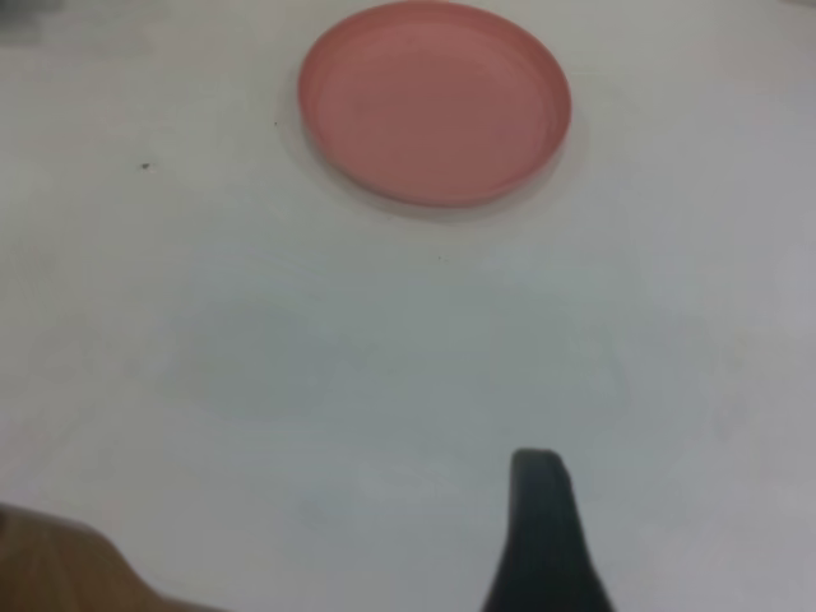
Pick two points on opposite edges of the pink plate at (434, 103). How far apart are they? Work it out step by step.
True span ≈ 19.8 cm
Opposite edges: (300, 103), (570, 103)
Span in pixels = 570 − 300 = 270 px
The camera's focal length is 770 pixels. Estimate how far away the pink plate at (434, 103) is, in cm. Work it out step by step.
Distance = focal length × true span ÷ span in pixels = 770 × 19.8 ÷ 270 = 56.5 cm
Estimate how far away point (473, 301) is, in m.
0.501
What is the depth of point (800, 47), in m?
0.646
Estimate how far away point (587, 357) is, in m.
0.485
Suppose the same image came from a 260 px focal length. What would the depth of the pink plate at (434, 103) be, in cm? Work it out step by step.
Distance = focal length × true span ÷ span in pixels = 260 × 19.8 ÷ 270 = 19.1 cm
